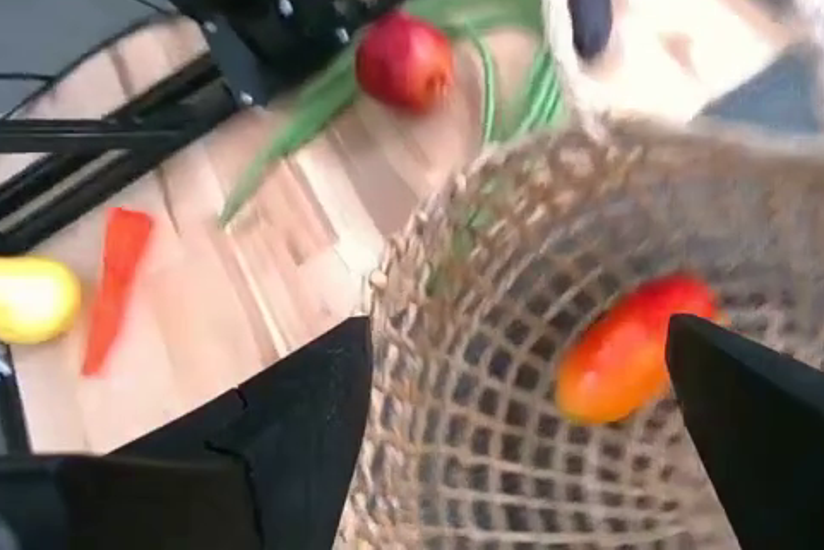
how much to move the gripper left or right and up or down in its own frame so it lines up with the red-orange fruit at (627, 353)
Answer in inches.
Right by 3 in, down by 5 in

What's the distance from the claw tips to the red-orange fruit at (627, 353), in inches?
Approximately 10 in

